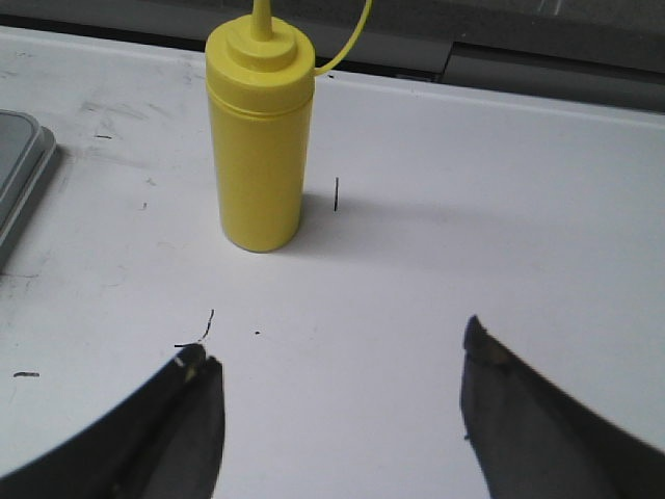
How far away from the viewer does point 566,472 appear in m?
0.067

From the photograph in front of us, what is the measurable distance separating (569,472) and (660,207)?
50.1 cm

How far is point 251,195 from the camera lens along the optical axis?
0.340 metres

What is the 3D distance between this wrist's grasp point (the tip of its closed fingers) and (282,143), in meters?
0.206

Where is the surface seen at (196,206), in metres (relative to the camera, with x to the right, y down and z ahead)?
(-0.108, -0.025, 0.418)

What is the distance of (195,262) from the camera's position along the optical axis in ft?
1.272

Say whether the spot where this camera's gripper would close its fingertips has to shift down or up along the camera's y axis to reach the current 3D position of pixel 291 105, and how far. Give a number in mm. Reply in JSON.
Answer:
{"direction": "up", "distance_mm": 104}

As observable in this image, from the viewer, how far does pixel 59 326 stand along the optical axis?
348mm

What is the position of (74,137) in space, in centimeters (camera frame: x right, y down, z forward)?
(-21.9, -8.5, 44.3)

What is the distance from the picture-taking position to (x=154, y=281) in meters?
0.375

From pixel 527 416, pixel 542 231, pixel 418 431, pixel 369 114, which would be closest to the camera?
pixel 527 416

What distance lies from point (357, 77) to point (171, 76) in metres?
0.185

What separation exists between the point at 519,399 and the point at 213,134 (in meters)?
0.264

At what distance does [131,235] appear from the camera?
39.4 centimetres

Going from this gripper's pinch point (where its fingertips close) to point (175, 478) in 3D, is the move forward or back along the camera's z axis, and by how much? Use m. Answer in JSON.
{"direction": "back", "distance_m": 0.029}

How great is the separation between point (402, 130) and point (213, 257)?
22.6 centimetres

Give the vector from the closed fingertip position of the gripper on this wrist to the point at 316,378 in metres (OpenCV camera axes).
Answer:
(-0.012, 0.064, 0.232)

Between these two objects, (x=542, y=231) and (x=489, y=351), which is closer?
(x=489, y=351)

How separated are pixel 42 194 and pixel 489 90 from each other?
0.435m

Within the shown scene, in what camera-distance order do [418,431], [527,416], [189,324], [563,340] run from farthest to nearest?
[563,340] → [189,324] → [418,431] → [527,416]

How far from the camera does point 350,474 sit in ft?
1.040

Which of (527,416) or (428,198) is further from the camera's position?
(428,198)

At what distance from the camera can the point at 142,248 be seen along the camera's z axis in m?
0.389

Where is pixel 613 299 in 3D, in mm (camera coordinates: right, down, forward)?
(228, 50, 414)

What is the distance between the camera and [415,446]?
0.331 metres

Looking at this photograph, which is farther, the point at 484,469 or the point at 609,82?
the point at 609,82

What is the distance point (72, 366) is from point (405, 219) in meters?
0.272
